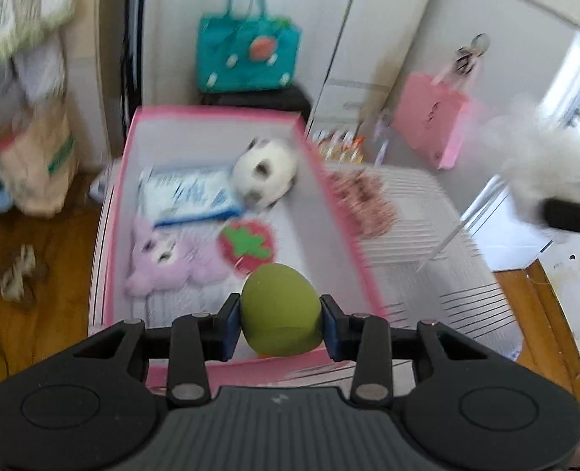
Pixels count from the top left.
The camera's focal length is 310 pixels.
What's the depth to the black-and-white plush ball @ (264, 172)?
roughly 34.9 cm
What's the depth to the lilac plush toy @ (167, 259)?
roughly 28.3 cm
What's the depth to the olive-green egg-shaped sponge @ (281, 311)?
roughly 12.8 cm
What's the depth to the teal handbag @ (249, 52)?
roughly 76.6 cm
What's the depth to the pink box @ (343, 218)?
roughly 28.8 cm
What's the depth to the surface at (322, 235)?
roughly 32.8 cm
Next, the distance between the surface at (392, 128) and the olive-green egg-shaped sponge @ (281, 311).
roughly 129.5 cm
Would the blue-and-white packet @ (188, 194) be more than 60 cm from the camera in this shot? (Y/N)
N
